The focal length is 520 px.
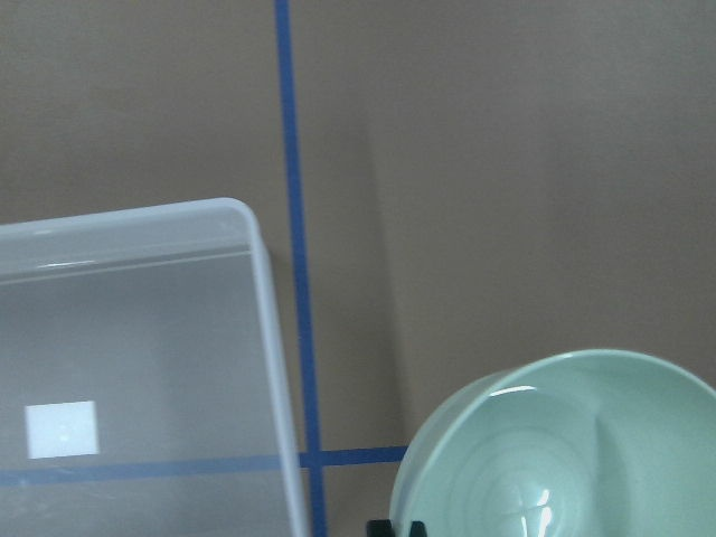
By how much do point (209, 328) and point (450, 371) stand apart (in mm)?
166

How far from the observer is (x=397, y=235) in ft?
1.18

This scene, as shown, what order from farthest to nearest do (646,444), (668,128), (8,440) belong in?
(668,128)
(8,440)
(646,444)

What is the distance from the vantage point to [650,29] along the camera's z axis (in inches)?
14.81

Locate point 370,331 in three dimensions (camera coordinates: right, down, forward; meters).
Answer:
(0.008, 0.041, 0.357)

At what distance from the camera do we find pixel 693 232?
0.37 meters

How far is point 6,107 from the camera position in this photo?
1.160ft

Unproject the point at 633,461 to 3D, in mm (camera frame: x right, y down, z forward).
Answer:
(111, 77, 209)

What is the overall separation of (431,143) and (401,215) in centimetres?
5.5

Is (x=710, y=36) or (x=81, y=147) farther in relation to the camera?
(x=710, y=36)

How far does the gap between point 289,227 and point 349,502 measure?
191 mm

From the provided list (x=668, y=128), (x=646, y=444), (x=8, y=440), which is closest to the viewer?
(x=646, y=444)

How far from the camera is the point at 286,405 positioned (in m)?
0.35

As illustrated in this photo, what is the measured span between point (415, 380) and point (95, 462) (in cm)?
22.0

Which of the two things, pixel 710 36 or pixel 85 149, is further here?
pixel 710 36

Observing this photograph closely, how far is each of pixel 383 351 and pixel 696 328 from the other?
0.22 metres

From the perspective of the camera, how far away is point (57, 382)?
34.5 centimetres

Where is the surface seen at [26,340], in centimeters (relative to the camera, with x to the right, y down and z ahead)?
(-22.1, 4.6, 34.5)

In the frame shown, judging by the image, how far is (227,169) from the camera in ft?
1.17

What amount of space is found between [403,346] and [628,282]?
6.50 inches

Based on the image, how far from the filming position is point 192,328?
350 millimetres

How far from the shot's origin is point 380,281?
1.176 ft

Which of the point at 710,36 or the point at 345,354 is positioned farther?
the point at 710,36
